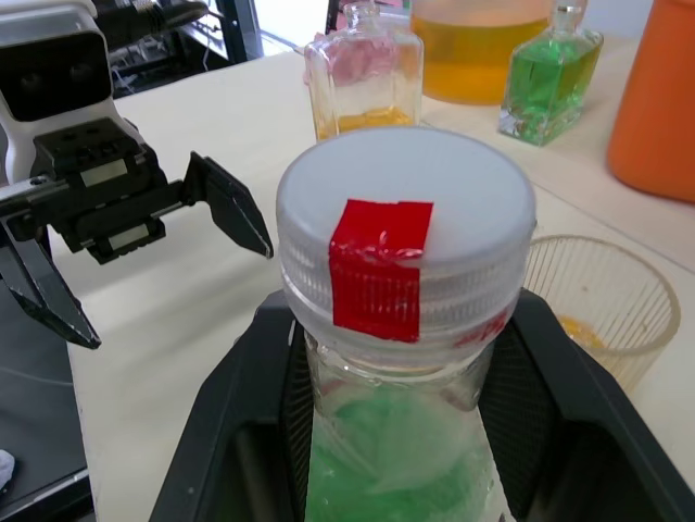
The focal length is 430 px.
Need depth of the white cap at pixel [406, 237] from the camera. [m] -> I'd estimate 0.054 m.
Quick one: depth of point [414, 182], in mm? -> It's 63 mm away.
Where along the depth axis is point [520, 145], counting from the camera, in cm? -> Roughly 44.1 cm from the viewpoint.
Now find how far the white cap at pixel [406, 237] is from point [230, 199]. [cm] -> The distance is about 16.9 cm.
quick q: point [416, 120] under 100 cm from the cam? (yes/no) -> yes
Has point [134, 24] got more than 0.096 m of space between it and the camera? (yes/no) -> yes
